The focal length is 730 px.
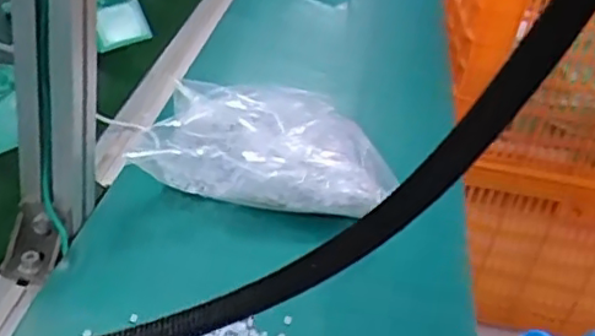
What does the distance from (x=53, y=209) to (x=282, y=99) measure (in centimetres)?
21.7

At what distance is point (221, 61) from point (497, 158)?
0.663 metres

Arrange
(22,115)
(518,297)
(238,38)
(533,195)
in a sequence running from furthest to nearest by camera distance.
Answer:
(518,297)
(533,195)
(238,38)
(22,115)

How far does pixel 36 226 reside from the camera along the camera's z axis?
0.510m

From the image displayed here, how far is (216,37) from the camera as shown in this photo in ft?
3.019

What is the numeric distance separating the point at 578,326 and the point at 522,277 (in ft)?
0.680

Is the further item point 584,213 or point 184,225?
point 584,213

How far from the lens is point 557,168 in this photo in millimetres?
1406

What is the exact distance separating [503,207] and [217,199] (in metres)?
0.981

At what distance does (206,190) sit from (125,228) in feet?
0.253

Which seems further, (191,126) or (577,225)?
(577,225)

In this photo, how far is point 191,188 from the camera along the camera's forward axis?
60.2 cm

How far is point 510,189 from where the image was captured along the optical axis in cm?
144.3

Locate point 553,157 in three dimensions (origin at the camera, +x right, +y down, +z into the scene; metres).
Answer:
(0.482, -0.020, 1.399)

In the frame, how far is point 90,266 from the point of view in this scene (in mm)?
520

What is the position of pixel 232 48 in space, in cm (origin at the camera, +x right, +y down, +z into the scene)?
(-8.5, -15.7, 94.6)

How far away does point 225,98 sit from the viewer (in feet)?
2.054

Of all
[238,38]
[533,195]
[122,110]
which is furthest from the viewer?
[533,195]

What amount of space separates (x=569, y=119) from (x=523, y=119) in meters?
0.084

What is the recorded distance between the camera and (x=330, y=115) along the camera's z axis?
598 millimetres

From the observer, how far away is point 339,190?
59.2cm

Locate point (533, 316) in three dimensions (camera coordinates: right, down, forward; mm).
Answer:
(512, 325, 1625)

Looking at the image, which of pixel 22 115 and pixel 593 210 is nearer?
pixel 22 115
